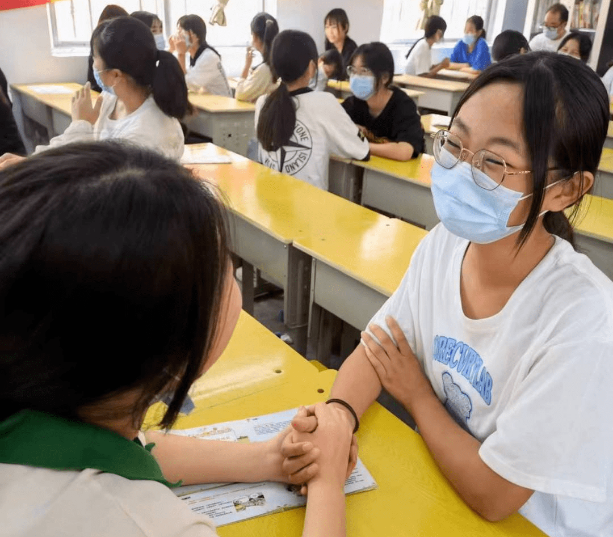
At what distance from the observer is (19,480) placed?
458mm

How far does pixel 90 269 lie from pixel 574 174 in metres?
0.75

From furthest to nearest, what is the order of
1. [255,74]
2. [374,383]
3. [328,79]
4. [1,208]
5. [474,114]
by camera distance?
[328,79] > [255,74] > [374,383] > [474,114] > [1,208]

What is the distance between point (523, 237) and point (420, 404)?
0.34 m

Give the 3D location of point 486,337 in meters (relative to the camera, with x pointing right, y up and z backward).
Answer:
(0.29, -0.11, -0.94)

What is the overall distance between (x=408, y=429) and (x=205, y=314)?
626 mm

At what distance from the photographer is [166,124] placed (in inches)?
95.3

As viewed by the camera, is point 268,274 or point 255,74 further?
point 255,74

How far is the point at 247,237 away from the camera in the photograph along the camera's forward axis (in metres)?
2.22

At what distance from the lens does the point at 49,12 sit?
17.6ft

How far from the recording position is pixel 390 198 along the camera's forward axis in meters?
2.91

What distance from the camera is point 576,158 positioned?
87 cm

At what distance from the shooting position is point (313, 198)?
230 centimetres

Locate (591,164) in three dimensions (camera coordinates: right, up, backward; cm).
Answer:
(44, 16, -90)

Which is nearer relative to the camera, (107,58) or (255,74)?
(107,58)

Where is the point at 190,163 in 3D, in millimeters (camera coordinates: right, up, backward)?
(-560, 512, -2779)

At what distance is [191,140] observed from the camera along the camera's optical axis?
416 centimetres

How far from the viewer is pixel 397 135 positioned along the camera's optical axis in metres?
3.08

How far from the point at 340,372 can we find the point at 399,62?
7.89m

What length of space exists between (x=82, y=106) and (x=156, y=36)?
270 centimetres

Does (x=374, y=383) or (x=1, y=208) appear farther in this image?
(x=374, y=383)

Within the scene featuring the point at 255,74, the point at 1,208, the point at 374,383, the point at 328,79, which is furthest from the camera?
the point at 328,79

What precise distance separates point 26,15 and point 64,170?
564 centimetres
